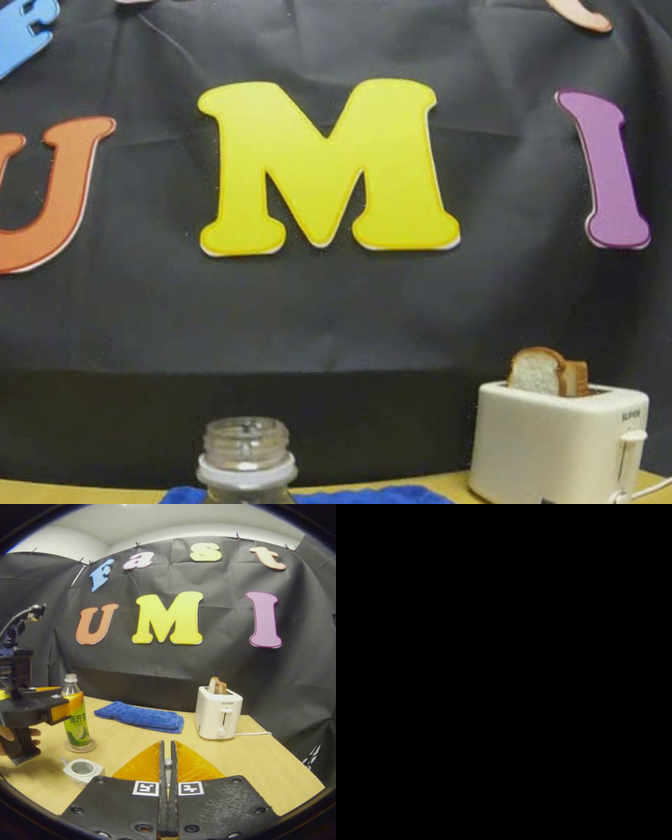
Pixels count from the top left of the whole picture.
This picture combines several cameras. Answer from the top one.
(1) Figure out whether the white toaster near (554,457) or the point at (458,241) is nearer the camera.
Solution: The white toaster near (554,457).
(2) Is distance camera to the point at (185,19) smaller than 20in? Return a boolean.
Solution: False
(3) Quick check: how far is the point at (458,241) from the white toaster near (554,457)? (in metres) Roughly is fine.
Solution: Roughly 0.32m.
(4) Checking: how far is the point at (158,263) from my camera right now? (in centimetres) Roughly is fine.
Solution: Roughly 52cm.
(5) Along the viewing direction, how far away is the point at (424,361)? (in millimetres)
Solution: Roughly 526mm.
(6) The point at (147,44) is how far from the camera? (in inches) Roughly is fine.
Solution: Roughly 25in.
